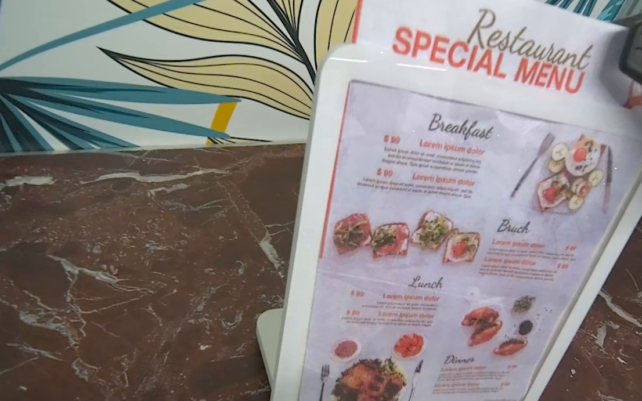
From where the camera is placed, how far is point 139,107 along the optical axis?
0.442 meters

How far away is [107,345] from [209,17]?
30.7cm

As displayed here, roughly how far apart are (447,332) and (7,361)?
0.870 ft

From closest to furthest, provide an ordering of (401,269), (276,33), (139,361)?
(401,269) < (139,361) < (276,33)

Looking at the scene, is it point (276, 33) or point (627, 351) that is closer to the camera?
point (627, 351)

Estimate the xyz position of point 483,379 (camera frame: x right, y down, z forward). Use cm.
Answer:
(9.4, 9.7, 21.0)

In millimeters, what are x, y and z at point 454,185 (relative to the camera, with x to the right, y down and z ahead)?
(56, -5, 159)

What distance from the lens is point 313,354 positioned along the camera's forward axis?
7.23 inches

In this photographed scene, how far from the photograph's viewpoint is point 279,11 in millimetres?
449

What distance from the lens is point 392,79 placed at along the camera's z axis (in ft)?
0.456

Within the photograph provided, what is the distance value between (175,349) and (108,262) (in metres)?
0.094

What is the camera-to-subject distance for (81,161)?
1.308ft

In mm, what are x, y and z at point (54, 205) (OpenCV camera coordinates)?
(-222, 6, 350)

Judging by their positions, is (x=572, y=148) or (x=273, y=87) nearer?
(x=572, y=148)

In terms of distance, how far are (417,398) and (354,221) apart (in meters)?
0.117

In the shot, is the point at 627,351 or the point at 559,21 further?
the point at 627,351

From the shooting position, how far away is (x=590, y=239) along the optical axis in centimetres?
18.0

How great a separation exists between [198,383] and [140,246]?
129mm

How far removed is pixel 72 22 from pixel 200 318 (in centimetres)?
27.4

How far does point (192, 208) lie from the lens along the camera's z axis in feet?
1.247

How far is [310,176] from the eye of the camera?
149 millimetres

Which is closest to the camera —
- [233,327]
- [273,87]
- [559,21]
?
[559,21]

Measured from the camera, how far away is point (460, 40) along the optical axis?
0.138 m
